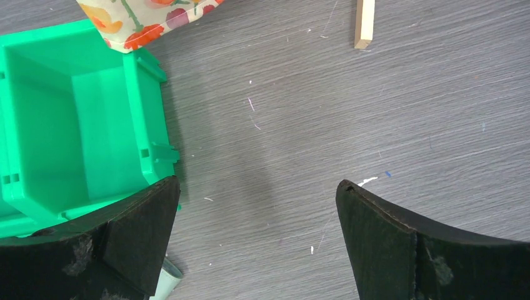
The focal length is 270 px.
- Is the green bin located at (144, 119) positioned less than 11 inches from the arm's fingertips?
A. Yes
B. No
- A
